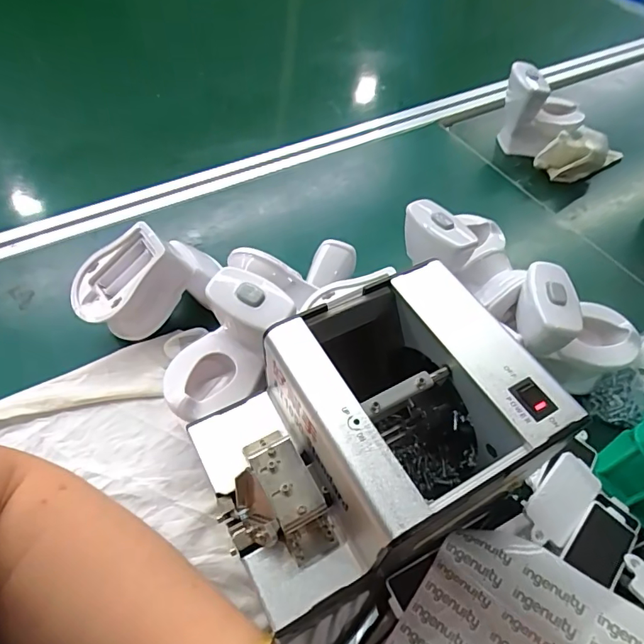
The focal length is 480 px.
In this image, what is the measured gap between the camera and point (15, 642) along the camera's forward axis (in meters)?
0.218

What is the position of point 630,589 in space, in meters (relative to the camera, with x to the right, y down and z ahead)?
(0.187, 0.162, 0.290)

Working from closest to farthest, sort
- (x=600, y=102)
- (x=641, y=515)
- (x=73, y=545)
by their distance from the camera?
(x=73, y=545) → (x=641, y=515) → (x=600, y=102)

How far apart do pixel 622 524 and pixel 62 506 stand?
0.343 m

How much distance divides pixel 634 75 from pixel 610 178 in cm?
35.5

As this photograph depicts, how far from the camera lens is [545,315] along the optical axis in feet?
1.142

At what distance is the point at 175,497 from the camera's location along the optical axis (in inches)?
13.61

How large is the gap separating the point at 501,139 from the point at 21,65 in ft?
3.261

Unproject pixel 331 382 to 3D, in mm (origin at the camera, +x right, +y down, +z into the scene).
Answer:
(5, 31, 248)

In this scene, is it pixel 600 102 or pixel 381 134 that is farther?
pixel 600 102

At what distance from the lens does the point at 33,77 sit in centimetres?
106.3

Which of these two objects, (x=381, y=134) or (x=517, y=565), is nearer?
(x=517, y=565)

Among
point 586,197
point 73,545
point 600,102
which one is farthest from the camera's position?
point 586,197

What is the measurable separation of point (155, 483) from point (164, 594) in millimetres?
130

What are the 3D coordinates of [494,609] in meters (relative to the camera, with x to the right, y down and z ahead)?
(0.102, 0.171, 0.284)

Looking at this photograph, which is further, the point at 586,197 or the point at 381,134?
the point at 586,197

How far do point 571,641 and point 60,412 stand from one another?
379mm

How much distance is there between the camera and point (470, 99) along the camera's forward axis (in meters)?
0.684

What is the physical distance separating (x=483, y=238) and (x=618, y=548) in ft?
0.885

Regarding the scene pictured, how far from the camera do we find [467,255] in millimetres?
397

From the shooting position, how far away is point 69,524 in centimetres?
23.6

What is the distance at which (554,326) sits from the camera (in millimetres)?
344

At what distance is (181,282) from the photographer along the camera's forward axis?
0.423 metres
